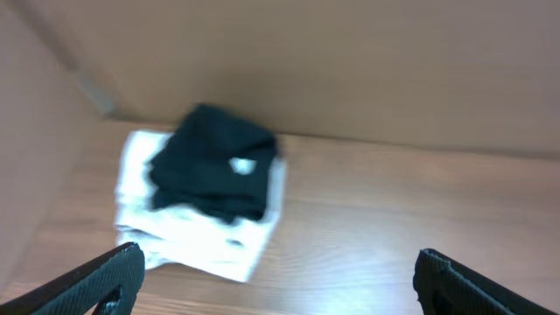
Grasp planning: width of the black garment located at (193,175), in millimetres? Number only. 186
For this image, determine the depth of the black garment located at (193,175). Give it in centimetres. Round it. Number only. 45
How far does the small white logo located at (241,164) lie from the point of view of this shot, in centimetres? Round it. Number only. 48
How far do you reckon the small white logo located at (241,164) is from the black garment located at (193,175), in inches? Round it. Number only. 3
